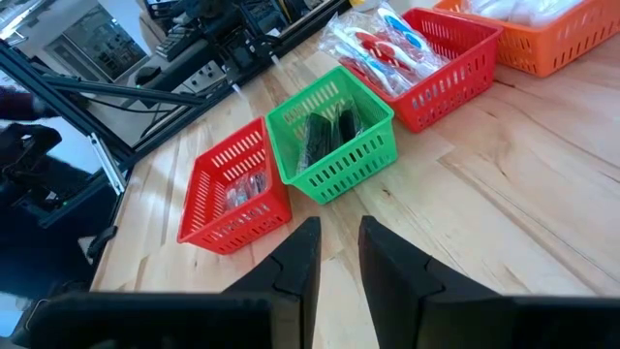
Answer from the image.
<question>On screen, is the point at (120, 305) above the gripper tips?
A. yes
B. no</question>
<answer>B.</answer>
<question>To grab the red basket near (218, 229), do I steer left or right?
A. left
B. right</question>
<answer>A.</answer>
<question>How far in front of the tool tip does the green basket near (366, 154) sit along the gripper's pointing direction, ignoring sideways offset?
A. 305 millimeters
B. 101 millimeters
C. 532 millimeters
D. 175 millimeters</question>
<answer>D.</answer>
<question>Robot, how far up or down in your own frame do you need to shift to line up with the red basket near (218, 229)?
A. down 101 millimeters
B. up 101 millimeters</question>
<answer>A.</answer>
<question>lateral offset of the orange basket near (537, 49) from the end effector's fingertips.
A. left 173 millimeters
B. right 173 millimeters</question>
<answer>B.</answer>
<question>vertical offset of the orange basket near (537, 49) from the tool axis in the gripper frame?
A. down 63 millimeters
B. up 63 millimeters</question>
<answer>B.</answer>
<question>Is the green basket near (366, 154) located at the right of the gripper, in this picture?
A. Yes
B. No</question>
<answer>A.</answer>
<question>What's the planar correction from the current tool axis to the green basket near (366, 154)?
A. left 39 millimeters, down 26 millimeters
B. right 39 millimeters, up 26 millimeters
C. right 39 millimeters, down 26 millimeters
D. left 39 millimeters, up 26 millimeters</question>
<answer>C.</answer>
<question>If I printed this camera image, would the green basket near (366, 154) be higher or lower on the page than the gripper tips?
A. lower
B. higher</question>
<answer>B.</answer>
